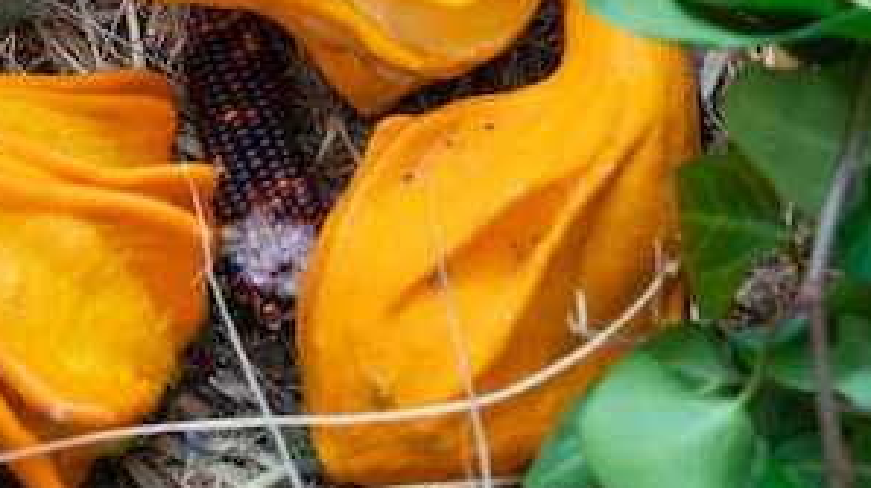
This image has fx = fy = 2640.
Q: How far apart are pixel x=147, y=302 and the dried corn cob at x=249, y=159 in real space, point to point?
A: 6.5 cm
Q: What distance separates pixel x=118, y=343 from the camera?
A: 78.3 cm
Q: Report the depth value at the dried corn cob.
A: 83.6 cm
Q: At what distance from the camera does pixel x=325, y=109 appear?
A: 86.7 cm
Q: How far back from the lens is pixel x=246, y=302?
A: 82.4 cm
